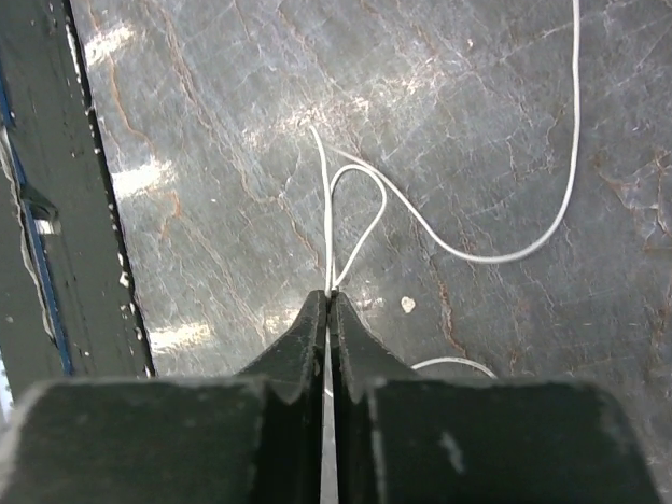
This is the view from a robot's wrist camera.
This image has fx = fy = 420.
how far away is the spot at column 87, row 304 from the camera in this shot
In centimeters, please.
24.7
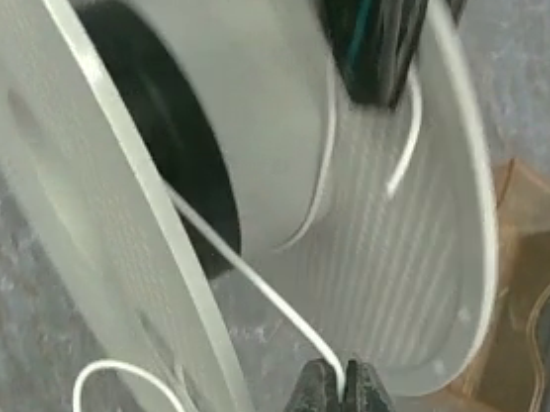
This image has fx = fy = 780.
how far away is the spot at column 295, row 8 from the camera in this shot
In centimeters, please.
19.1
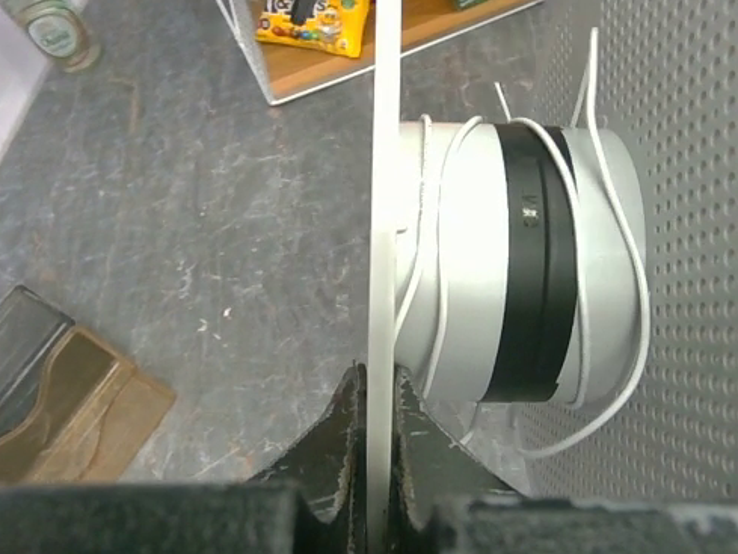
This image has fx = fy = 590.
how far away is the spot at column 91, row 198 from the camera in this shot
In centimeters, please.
63.7
